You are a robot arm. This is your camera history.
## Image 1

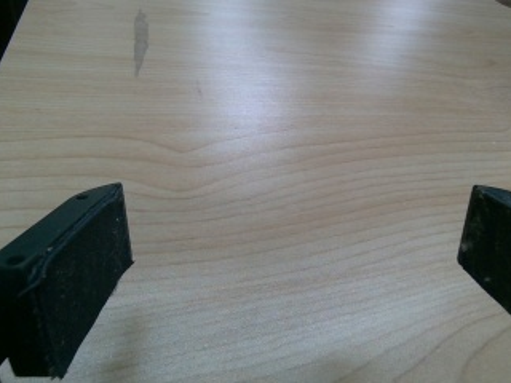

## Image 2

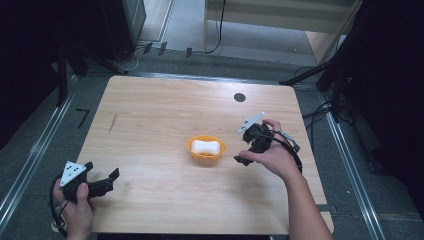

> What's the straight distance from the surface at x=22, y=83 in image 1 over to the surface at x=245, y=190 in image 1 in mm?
About 146 mm
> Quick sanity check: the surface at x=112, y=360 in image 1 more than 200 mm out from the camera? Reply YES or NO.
NO
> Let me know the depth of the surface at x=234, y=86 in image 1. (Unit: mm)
About 231 mm
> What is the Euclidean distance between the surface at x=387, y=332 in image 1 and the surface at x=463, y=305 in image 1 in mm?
About 40 mm
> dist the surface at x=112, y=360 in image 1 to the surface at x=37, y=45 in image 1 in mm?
About 213 mm
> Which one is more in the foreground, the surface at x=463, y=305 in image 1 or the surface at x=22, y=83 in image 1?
The surface at x=463, y=305 in image 1
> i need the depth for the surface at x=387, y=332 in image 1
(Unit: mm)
About 133 mm
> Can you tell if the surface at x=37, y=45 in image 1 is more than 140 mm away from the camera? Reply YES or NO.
YES
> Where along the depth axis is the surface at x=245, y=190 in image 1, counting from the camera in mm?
About 171 mm
